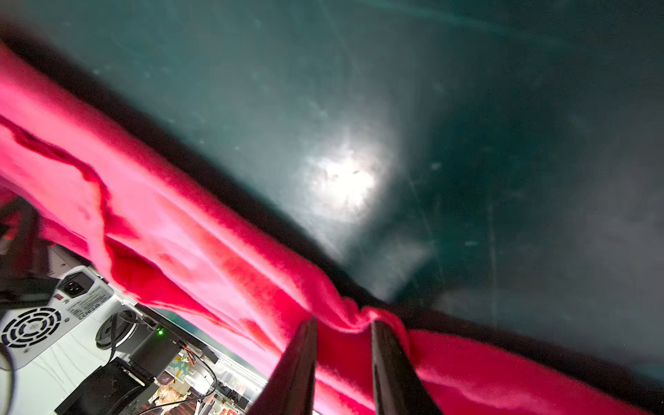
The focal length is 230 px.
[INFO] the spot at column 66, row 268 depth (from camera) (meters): 0.40
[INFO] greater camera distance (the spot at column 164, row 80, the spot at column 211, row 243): spot at column 211, row 243
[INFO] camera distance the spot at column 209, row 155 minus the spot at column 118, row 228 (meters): -0.05
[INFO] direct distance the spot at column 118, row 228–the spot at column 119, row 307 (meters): 0.52
